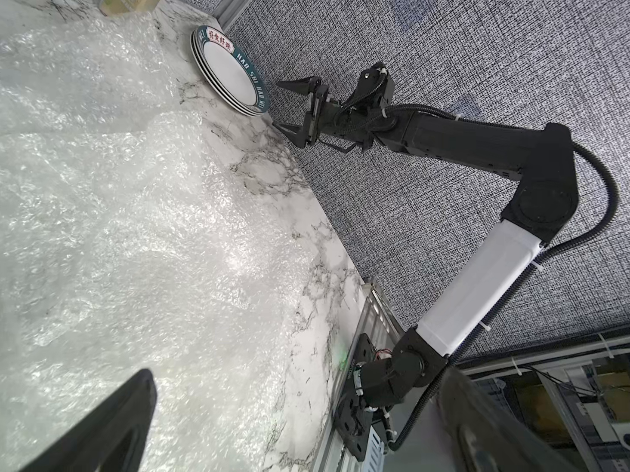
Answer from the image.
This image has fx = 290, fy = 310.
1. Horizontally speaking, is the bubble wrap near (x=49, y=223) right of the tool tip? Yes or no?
no
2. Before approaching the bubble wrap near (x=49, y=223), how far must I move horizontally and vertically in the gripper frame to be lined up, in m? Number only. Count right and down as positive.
[-0.20, 0.02]
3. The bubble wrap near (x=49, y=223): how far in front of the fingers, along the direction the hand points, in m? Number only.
0.15
